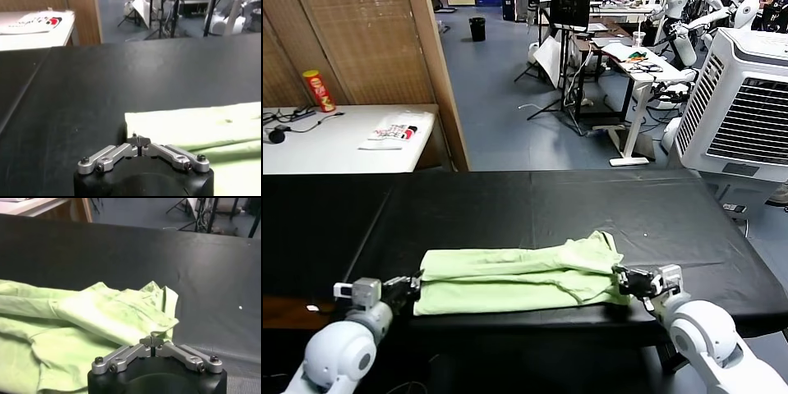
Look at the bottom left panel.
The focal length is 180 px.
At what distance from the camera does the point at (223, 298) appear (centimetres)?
It's roughly 32 cm from the lens.
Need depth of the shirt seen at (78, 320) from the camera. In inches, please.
It's roughly 10 in from the lens.
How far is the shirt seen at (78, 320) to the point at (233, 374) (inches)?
Close to 9 in.
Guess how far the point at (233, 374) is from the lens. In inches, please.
That's 9 in.
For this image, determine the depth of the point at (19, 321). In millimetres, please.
The depth is 289 mm.
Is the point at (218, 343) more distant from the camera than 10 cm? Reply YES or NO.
YES
